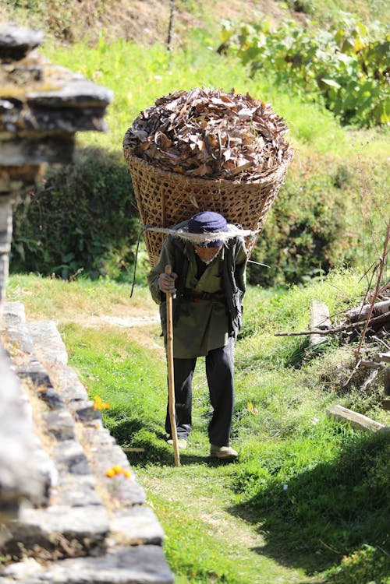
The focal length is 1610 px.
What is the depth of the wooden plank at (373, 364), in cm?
1285.9
